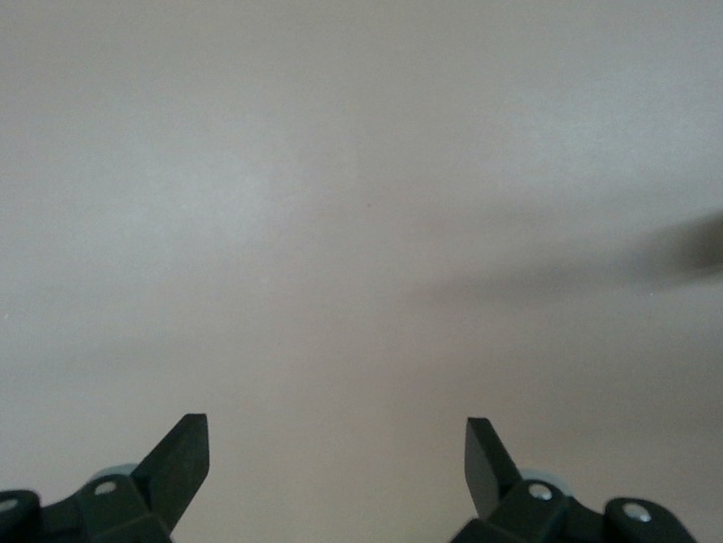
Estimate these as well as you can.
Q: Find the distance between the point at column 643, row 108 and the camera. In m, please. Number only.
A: 0.532
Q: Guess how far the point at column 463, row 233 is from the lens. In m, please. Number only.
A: 0.560
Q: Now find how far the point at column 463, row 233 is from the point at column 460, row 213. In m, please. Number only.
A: 0.026
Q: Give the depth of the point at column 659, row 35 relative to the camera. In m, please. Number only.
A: 0.519
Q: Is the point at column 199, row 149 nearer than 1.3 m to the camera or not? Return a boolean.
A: true
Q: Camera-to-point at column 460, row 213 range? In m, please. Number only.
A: 0.556
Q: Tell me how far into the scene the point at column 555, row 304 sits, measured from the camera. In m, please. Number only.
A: 0.574
